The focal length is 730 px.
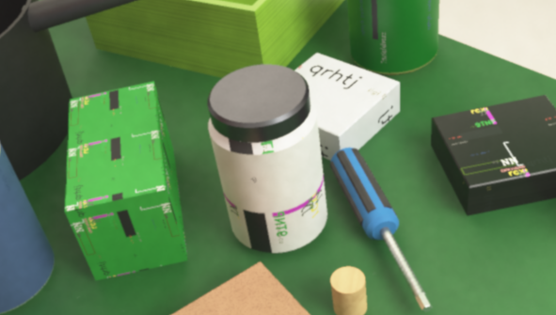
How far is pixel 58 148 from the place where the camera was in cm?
60.4

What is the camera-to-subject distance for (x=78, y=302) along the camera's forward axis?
47.7 centimetres

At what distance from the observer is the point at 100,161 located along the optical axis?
47.6 centimetres

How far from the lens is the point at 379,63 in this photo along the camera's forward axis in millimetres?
614

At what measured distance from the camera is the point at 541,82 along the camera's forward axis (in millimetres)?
591

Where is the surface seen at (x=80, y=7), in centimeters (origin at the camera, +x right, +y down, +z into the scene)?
(-14.7, -11.2, 54.3)

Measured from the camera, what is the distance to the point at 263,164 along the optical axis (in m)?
0.43

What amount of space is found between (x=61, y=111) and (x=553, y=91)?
0.39m

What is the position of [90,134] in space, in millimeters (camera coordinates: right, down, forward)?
(-128, -16, 498)

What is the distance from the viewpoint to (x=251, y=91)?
1.437ft

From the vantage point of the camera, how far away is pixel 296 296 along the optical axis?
46.0cm

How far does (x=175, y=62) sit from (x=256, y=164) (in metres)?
0.27

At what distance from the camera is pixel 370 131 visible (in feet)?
1.83

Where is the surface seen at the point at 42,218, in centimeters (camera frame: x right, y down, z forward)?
(-17.6, 4.6, 54.2)
